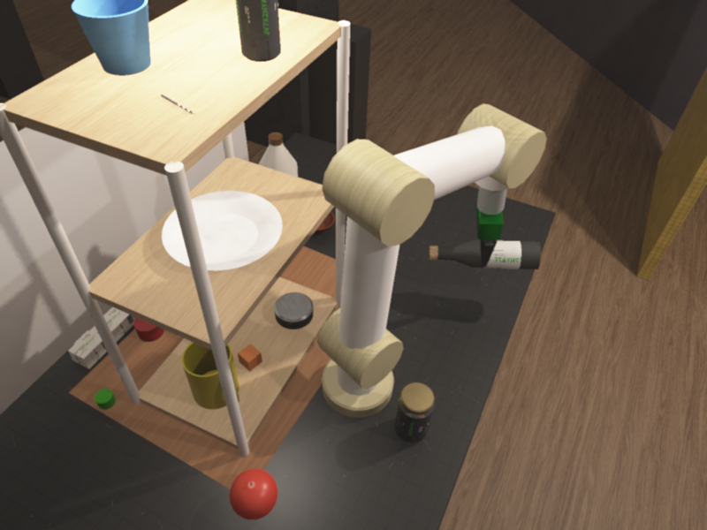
Give me the range from the camera to the bottle at (497,258). Use a full sentence. Answer: In this image, the depth of the bottle at (497,258) is roughly 1.190 m.
distance from the bottle at (497,258) to the cup at (117,34)? Use a full sentence. Answer: The actual distance between the bottle at (497,258) and the cup at (117,34) is close to 0.832 m.
In terms of depth, which comes first from the camera: the block at (249,357) or the cup at (117,34)? Use a full sentence. Answer: Between the cup at (117,34) and the block at (249,357), the nearer to the camera turns out to be the cup.
what depth is the mug at (209,384) at
Use a full sentence. Answer: From the lens, the mug at (209,384) is about 1.021 m away.
Can you tell how far the point at (223,435) is from the camera? Use a full sentence. Answer: The distance from the camera to the point at (223,435) comes out to 1.045 m.
Depth to the point at (504,493), please. Use a full sentence. Answer: In camera coordinates, the point at (504,493) has a depth of 1.618 m.
